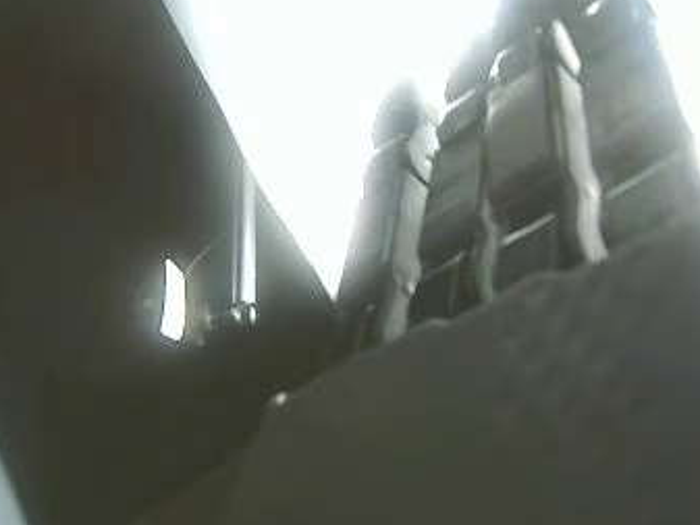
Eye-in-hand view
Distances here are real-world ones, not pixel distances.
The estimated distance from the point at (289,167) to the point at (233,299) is 0.136 metres.
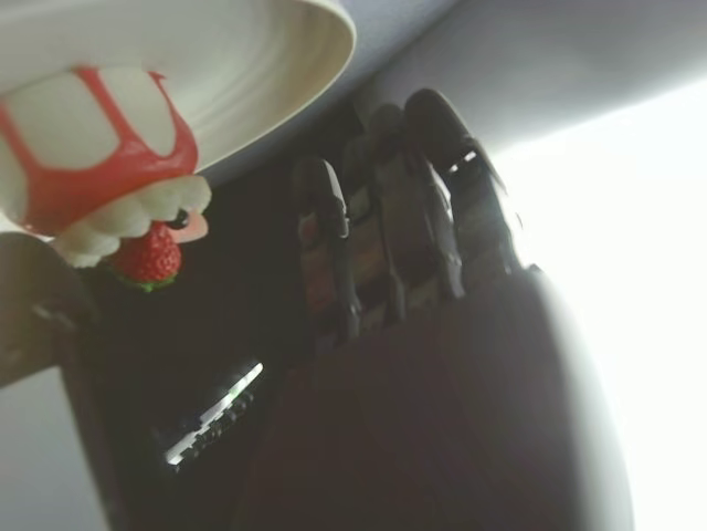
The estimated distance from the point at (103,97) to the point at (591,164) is 0.274 metres.
